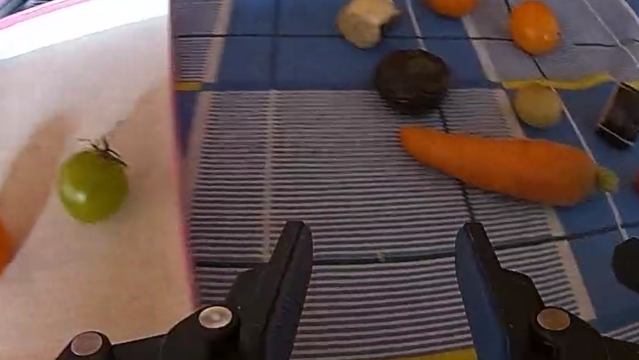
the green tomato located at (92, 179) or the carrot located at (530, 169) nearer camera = green tomato
